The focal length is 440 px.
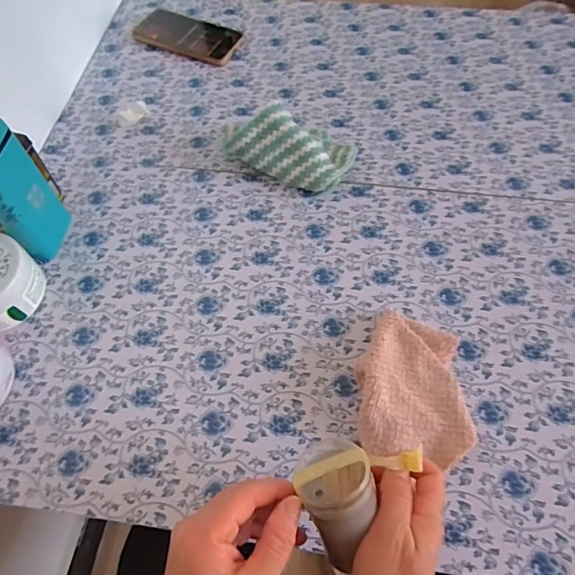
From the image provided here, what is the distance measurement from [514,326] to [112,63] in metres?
0.660

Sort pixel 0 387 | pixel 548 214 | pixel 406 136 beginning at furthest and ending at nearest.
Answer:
pixel 406 136
pixel 548 214
pixel 0 387

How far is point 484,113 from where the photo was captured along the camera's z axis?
1.962 feet

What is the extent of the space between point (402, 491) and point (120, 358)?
0.289 metres

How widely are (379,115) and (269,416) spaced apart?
0.431 metres

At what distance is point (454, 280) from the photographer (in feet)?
1.546

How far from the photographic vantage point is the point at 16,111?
1.750 feet

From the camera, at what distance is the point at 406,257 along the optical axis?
0.486 meters

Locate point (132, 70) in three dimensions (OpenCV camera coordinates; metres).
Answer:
(-0.231, -0.323, 0.651)

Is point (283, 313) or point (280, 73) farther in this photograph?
point (280, 73)

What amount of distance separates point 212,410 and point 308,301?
14.6 cm

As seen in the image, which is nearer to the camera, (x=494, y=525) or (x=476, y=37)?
(x=494, y=525)

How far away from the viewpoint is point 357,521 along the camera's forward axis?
26.2 centimetres

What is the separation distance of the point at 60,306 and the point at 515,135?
1.953 feet

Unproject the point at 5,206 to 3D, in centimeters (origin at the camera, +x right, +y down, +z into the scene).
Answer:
(-26.2, -7.6, 40.5)

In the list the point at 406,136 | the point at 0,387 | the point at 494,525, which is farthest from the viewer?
the point at 406,136

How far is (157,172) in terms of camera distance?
1.804 feet

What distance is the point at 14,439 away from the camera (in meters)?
0.395

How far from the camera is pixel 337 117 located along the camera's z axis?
597 millimetres

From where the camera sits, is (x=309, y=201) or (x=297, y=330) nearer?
(x=297, y=330)

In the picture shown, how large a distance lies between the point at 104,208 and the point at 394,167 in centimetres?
36.1

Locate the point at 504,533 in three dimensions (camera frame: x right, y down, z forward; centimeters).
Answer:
(17.8, 20.2, 35.8)

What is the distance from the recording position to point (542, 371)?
42.3 centimetres
